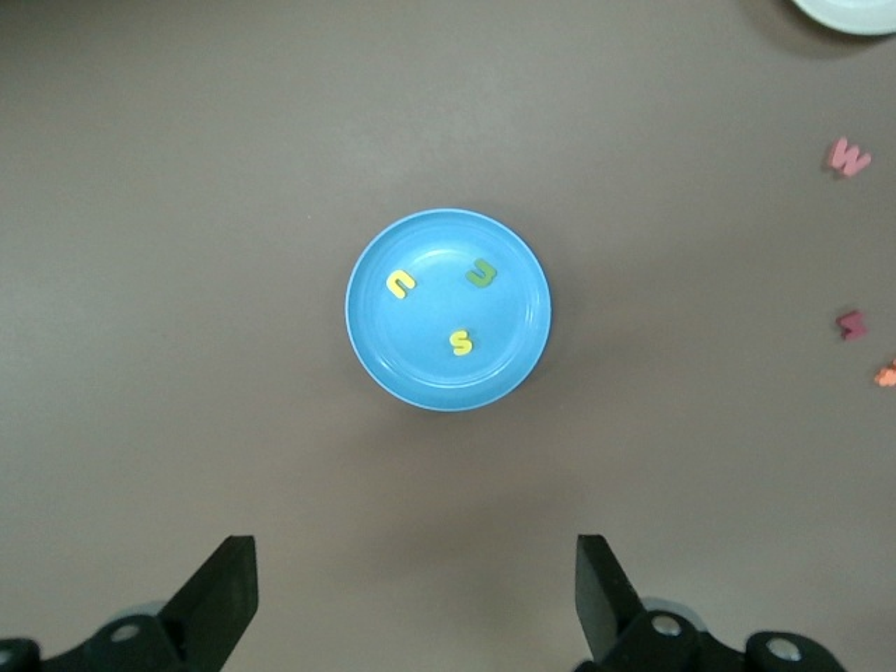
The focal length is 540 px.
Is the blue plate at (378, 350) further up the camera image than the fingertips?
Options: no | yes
yes
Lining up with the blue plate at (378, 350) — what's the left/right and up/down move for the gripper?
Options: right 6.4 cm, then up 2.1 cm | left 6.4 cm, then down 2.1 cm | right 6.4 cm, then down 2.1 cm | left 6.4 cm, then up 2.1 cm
left 6.4 cm, then up 2.1 cm
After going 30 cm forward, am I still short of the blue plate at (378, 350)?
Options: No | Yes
Yes
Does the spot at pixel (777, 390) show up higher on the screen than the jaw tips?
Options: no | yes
yes
